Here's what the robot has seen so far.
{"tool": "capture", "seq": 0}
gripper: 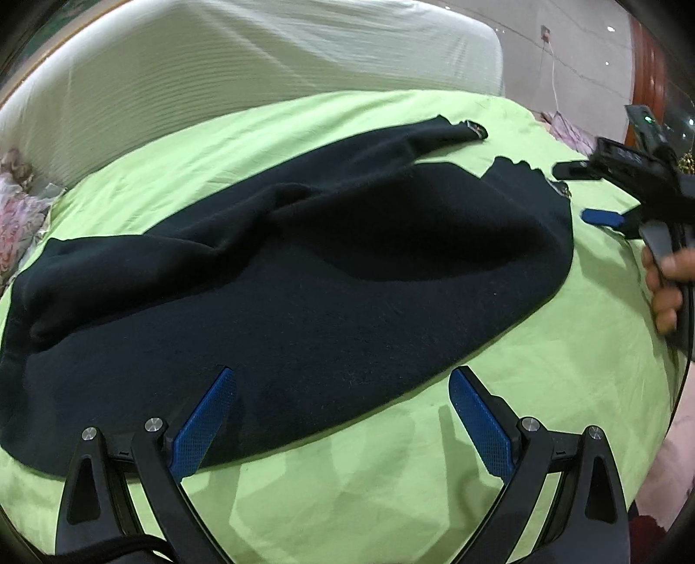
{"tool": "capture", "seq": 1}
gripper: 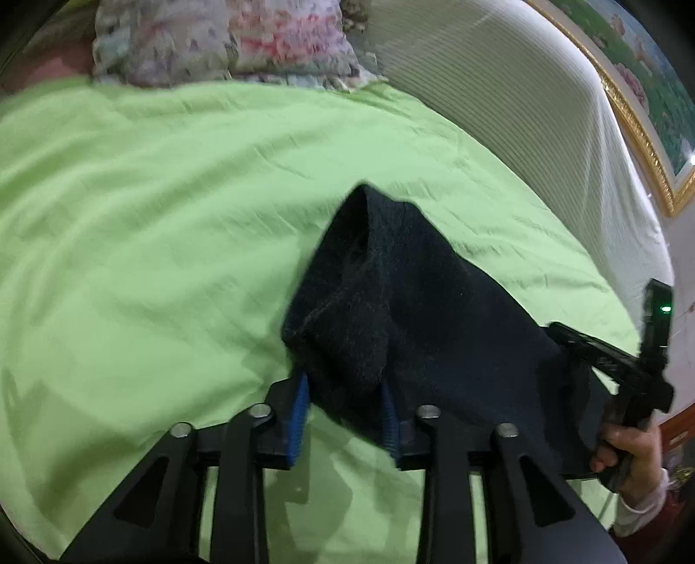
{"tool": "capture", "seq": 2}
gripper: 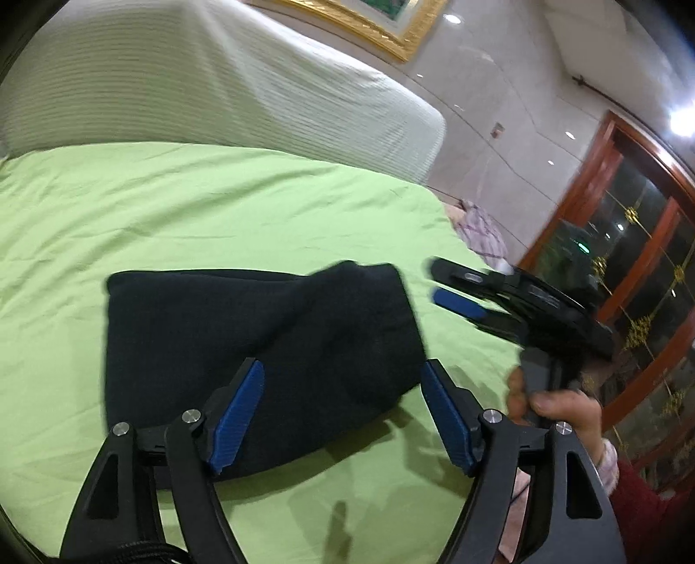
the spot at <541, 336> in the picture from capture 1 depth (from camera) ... 7.8 inches.
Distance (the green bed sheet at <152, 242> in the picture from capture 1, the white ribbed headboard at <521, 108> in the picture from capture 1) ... 22.8 inches.
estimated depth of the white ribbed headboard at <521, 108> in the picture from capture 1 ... 12.9 inches.
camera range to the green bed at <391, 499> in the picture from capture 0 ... 3.7 inches.
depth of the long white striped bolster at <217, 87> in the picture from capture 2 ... 13.5 inches.
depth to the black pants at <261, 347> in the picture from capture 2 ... 6.9 inches.
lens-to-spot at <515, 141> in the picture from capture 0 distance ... 14.7 inches.
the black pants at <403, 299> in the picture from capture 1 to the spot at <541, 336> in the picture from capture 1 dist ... 6.4 inches.
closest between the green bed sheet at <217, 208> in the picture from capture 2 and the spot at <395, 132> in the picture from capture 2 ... The green bed sheet at <217, 208> in the picture from capture 2.
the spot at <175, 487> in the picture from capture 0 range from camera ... 1.6 inches.
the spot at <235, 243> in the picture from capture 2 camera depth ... 12.5 inches.
